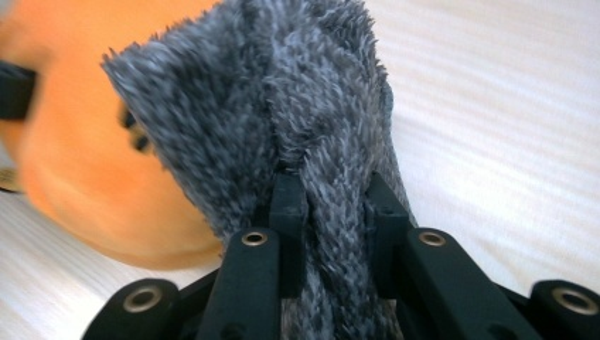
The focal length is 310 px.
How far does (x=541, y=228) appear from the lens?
0.161 meters

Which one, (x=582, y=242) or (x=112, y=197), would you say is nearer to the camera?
(x=112, y=197)

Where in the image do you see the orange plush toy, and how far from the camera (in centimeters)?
(78, 163), 11.8 centimeters

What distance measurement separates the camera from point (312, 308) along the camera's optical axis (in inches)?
2.96

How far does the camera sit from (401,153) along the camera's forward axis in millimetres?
183

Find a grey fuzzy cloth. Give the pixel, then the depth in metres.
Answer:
[297,121], 0.081 metres

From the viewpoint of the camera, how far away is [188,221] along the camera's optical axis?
0.105 meters

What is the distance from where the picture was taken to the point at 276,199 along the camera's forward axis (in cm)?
7.9

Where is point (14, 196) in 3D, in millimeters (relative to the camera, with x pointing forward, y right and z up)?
(186, -173, -16)

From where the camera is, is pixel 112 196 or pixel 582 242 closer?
pixel 112 196

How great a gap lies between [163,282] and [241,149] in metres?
0.038

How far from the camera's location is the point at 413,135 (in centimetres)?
18.8

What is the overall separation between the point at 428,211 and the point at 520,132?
0.261 feet

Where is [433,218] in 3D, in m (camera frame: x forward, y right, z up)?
(0.166, 0.073, -0.027)

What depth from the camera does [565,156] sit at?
17.7cm

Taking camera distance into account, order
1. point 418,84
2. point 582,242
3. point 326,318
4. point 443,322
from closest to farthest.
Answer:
point 443,322 < point 326,318 < point 582,242 < point 418,84

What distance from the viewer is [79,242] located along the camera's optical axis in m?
0.171

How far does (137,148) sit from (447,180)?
0.157m

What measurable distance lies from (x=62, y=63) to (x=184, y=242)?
8.9 centimetres
